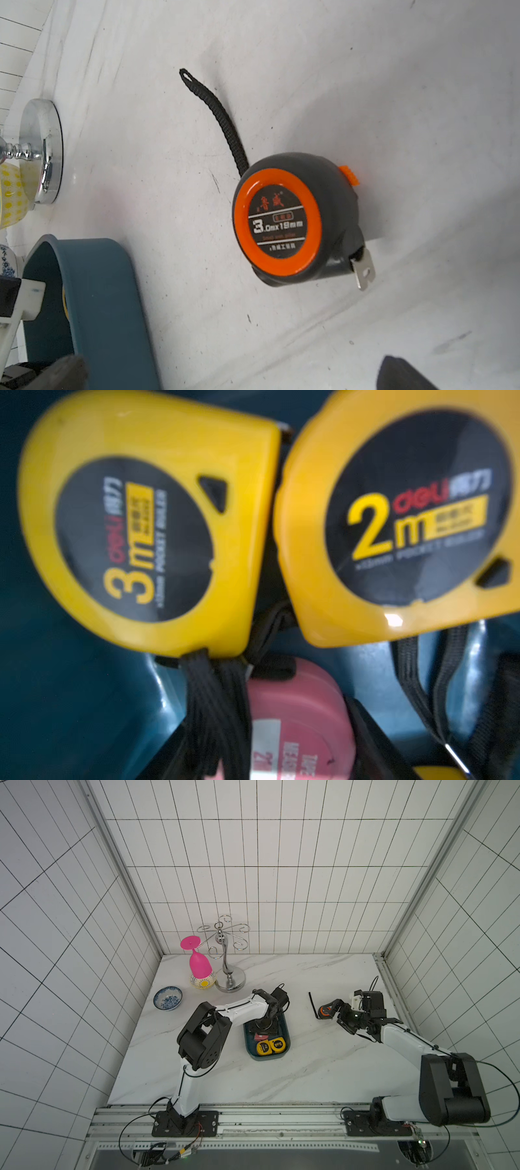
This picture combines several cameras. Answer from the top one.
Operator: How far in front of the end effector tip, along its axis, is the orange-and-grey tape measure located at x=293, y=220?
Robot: Roughly 49 mm ahead of the tips.
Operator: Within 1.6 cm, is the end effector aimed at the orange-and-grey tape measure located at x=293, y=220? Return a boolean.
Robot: false
